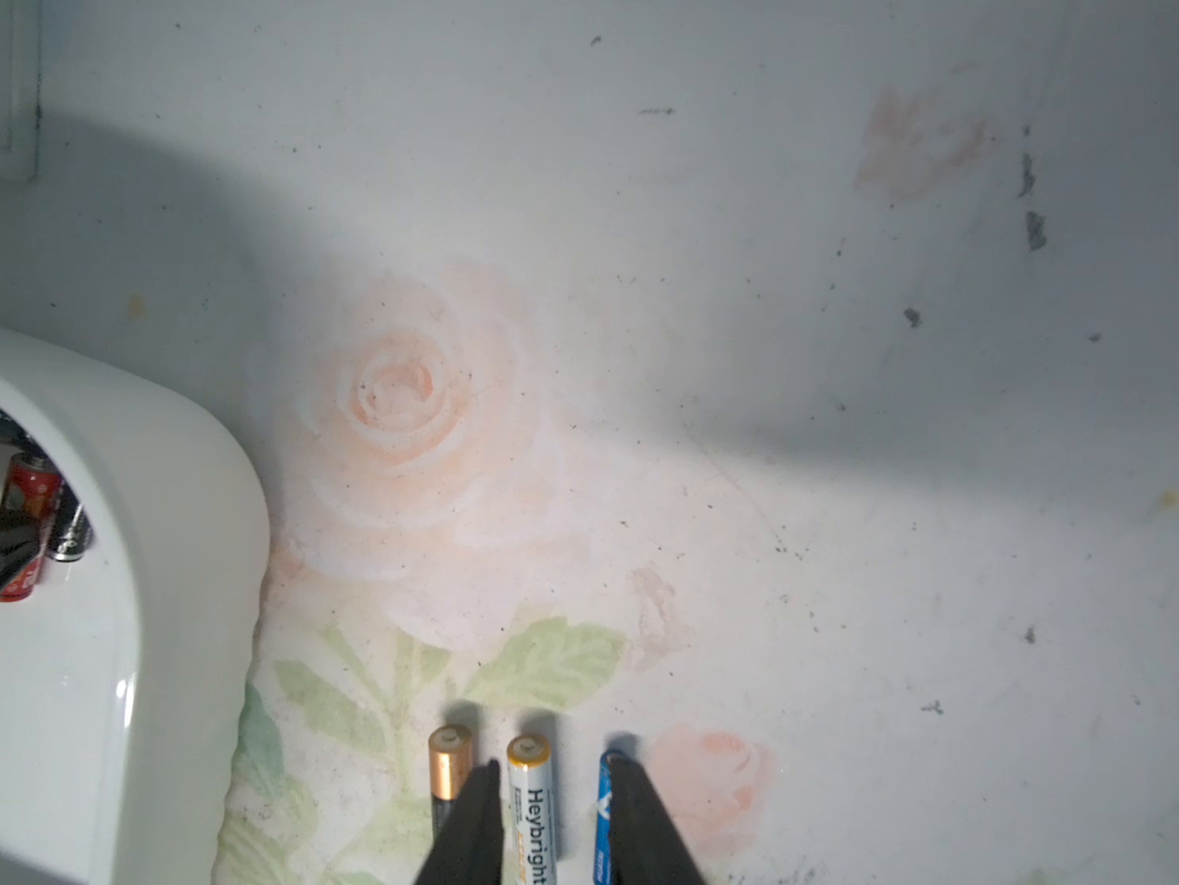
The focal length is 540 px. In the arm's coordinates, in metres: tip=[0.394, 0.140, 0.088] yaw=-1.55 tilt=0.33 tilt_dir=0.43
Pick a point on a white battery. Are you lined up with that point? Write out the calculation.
White battery: at (531, 798)
Where the gripper would land: (573, 606)
Error right in the picture ≈ -0.012 m
Error up in the picture ≈ -0.056 m
Picture right, in the arm's axes = (cos(yaw), sin(yaw)) = (cos(-1.55), sin(-1.55)) = (0.021, -1.000)
Picture up, in the arm's axes = (-sin(yaw), cos(yaw)) = (1.000, 0.021)
Move = error right × picture right + error up × picture up = -0.012 × (0.021, -1.000) + (-0.056) × (1.000, 0.021) = (-0.056, 0.011) m
New position = tip + move = (0.394, 0.140) + (-0.056, 0.011) = (0.338, 0.151) m
Length of the move = √((-0.056)² + 0.011²) = 0.057 m
Lined up (within 0.02 m)? 0.057 ≥ 0.02, so no
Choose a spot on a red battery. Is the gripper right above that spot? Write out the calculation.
Red battery: at (33, 486)
Where the gripper would land: (573, 606)
Error right in the picture ≈ -0.161 m
Error up in the picture ≈ 0.035 m
Picture right, in the arm's axes = (cos(yaw), sin(yaw)) = (cos(-1.55), sin(-1.55)) = (0.021, -1.000)
Picture up, in the arm's axes = (-sin(yaw), cos(yaw)) = (1.000, 0.021)
Move = error right × picture right + error up × picture up = -0.161 × (0.021, -1.000) + 0.035 × (1.000, 0.021) = (0.032, 0.162) m
New position = tip + move = (0.394, 0.140) + (0.032, 0.162) = (0.426, 0.302) m
Length of the move = √(0.032² + 0.162²) = 0.165 m
Lined up (within 0.02 m)? 0.165 ≥ 0.02, so no
